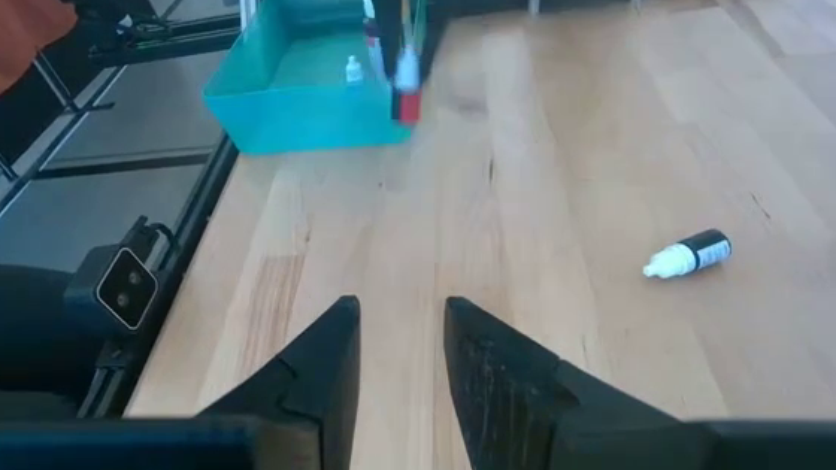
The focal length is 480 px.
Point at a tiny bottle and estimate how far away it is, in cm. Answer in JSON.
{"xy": [699, 251], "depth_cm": 27.5}
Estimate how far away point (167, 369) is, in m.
0.308
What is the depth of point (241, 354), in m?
0.305
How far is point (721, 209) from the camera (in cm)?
31.1
